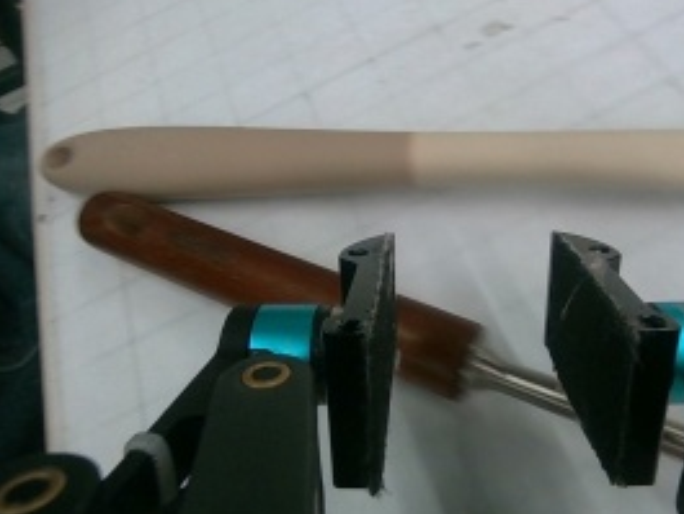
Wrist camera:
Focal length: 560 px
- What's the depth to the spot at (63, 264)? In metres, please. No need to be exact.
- 0.19 m
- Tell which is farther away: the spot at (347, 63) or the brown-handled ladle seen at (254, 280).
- The spot at (347, 63)
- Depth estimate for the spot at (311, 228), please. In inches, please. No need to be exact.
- 6 in
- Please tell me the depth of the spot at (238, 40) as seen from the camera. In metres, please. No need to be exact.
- 0.21 m
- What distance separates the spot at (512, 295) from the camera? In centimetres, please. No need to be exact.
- 13 cm
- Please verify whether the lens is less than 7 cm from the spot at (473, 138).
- No
